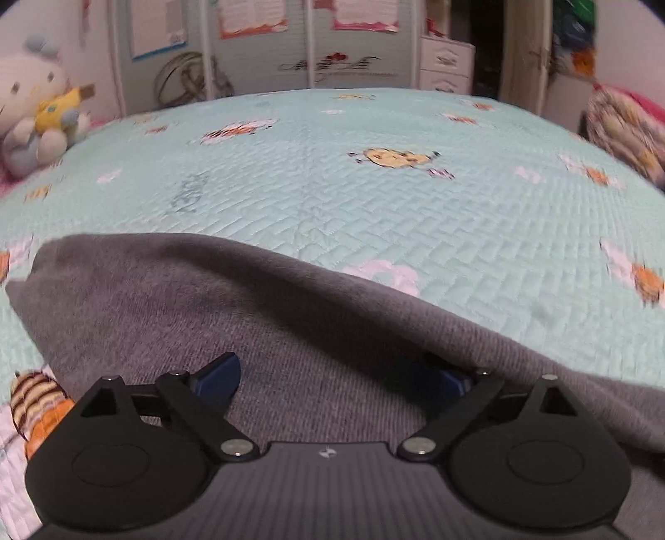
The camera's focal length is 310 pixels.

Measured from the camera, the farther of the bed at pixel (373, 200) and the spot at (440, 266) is the bed at pixel (373, 200).
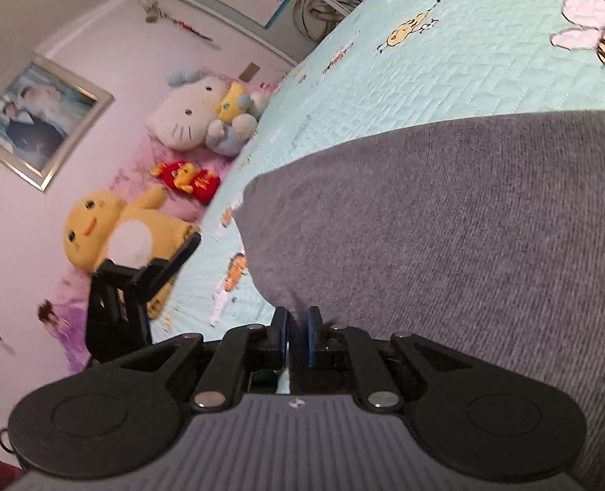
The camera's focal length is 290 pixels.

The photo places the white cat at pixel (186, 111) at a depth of 1241 millimetres.
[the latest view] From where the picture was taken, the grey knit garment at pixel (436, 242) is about 135 millimetres away.
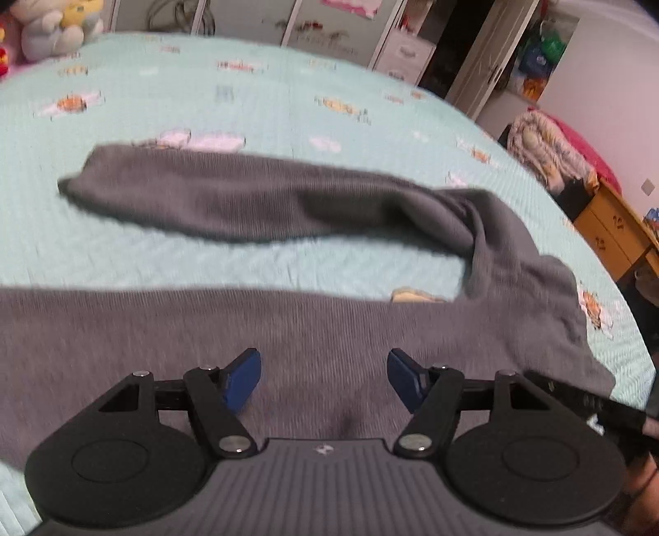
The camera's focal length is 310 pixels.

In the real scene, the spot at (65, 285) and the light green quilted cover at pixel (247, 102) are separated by 452 millimetres, point to point.
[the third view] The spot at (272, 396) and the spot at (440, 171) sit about 530 millimetres from each other.
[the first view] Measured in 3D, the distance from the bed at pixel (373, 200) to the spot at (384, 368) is 193 millimetres.
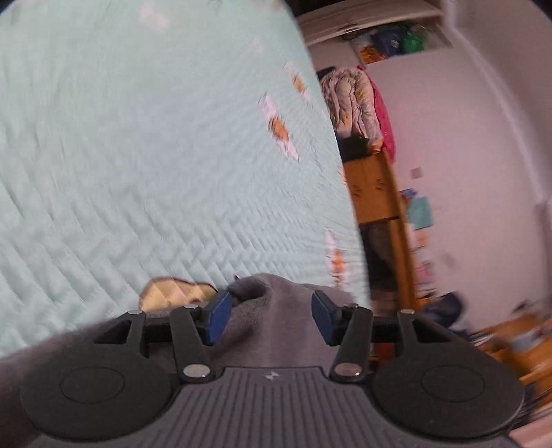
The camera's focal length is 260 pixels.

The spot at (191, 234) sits 201 millimetres from the camera.
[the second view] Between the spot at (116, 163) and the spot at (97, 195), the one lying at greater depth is the spot at (116, 163).
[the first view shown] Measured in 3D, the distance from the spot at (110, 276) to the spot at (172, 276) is 65 millimetres.
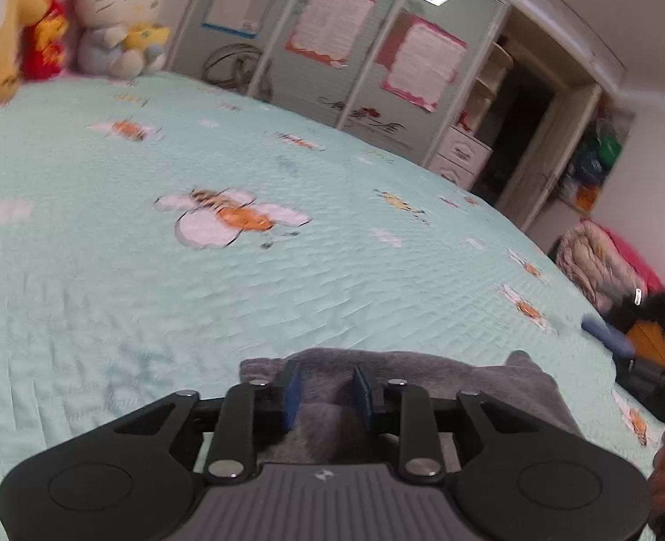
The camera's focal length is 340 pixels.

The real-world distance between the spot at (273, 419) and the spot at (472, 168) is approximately 2595 millimetres.
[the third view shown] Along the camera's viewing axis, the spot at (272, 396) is 178 millimetres out.
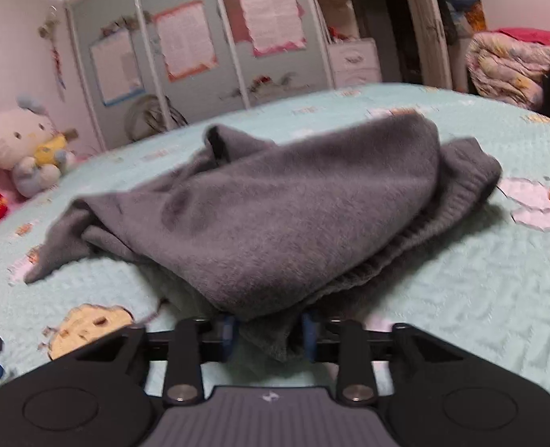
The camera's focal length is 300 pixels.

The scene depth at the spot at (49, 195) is 928 millimetres.
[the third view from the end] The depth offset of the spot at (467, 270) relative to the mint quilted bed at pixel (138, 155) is 1390 millimetres.
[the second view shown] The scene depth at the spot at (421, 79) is 226 millimetres.
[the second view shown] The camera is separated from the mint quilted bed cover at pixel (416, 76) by 240 millimetres.
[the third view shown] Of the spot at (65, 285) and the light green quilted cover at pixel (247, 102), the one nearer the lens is the spot at (65, 285).
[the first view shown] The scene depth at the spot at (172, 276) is 189 millimetres.
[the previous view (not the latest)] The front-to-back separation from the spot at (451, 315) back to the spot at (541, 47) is 1479 millimetres.
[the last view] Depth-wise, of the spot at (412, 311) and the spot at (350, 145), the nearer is the spot at (412, 311).
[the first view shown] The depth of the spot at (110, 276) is 197 millimetres.
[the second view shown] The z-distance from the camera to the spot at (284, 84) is 1319 millimetres.
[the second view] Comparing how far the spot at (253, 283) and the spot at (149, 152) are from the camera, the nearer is the spot at (253, 283).
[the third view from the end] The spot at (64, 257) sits 104 millimetres from the camera.
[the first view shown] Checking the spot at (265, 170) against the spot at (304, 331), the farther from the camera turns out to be the spot at (265, 170).
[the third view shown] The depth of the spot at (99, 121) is 316 millimetres.
